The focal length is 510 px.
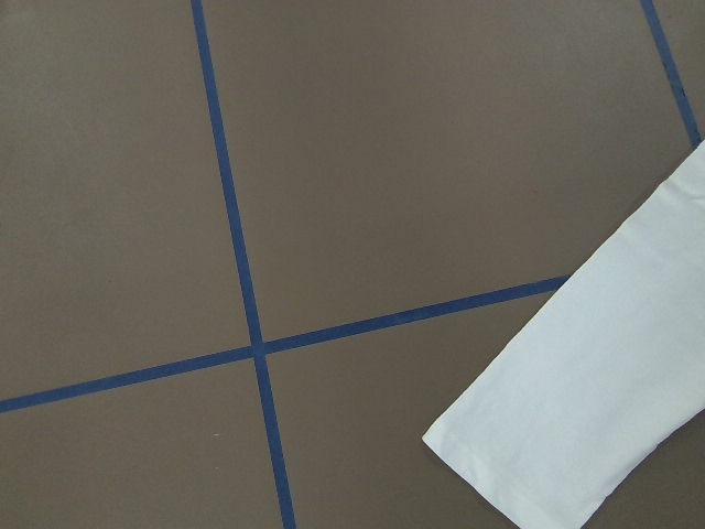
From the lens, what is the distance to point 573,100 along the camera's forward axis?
446 millimetres

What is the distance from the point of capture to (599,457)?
395 millimetres

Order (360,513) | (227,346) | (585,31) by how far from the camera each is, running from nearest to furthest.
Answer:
(360,513) → (227,346) → (585,31)

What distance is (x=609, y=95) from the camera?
0.45 m

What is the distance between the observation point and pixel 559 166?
43.7 centimetres

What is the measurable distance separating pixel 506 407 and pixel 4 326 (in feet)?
1.41

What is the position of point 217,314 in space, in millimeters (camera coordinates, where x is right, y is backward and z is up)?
(-114, -433, -40)

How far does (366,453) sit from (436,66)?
338 mm

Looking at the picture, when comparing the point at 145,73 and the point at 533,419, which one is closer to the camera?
the point at 533,419

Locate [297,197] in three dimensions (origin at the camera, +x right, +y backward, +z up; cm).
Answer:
(-4.8, -44.6, 6.1)

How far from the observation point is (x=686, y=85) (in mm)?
443

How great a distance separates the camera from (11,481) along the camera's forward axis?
421 millimetres

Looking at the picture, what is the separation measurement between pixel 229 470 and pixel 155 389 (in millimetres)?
90

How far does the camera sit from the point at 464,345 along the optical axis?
0.42 m

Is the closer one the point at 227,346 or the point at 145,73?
the point at 227,346

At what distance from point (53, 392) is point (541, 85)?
1.628 ft

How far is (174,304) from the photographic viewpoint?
0.44 m

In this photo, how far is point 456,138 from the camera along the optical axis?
1.466 ft

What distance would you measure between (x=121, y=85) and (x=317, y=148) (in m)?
0.19

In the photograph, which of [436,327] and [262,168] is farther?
[262,168]

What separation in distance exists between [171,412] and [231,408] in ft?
0.17

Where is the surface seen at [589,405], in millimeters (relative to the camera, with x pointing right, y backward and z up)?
(186, -403, -108)

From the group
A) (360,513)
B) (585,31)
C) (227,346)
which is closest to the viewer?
(360,513)
